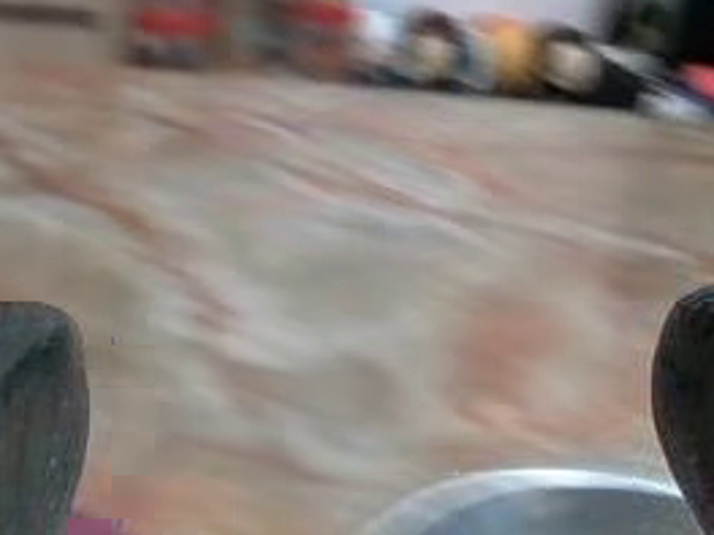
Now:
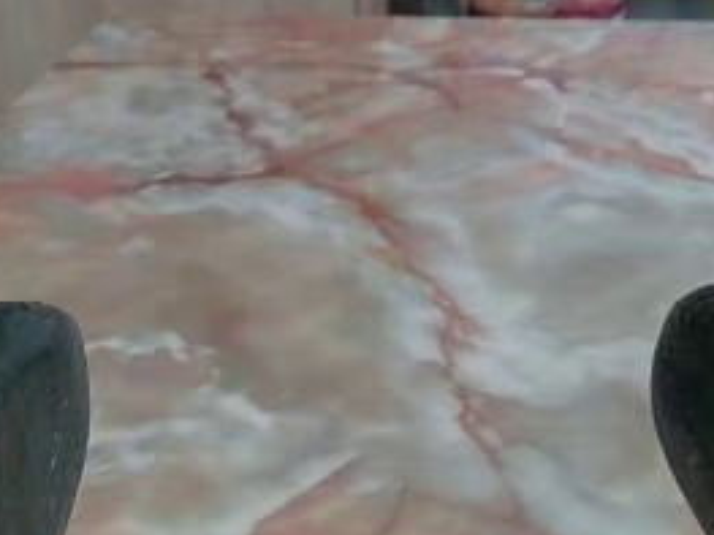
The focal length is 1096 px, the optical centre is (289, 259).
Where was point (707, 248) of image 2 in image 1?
[431, 260]
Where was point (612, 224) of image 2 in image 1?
[346, 239]
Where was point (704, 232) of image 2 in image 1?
[424, 248]
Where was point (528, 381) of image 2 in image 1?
[277, 355]
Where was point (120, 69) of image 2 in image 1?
out of view
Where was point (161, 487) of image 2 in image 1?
out of view
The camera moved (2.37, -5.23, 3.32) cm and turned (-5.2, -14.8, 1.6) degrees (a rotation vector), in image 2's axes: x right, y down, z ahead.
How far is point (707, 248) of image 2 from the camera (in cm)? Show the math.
Match in image 1: (431, 260)
Lens distortion: small
With the camera's turn undone = (431, 260) rotated by (5.2, 14.8, -1.6) degrees = (736, 148)
Parallax in y = 148 − 248 = -100 px
Pixels from centre = 148 − 259 = -111 px
Depth = (focal length × move down − pixels from centre × move ahead) ÷ parallax = (1096 × (-5.23) − (-111) × 3.32) ÷ (-100) = (-5732.08 − (-368.52)) ÷ (-100) = -5363.56 ÷ (-100) = 53.6 cm
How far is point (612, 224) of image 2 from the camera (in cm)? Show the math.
Match in image 1: (346, 239)
Lens distortion: small
With the camera's turn undone = (346, 239) rotated by (5.2, 14.8, -1.6) degrees = (640, 129)
Parallax in y = 129 − 224 = -95 px
Pixels from centre = 129 − 259 = -130 px
Depth = (focal length × move down − pixels from centre × move ahead) ÷ parallax = (1096 × (-5.23) − (-130) × 3.32) ÷ (-95) = (-5732.08 − (-431.6)) ÷ (-95) = -5300.48 ÷ (-95) = 55.8 cm
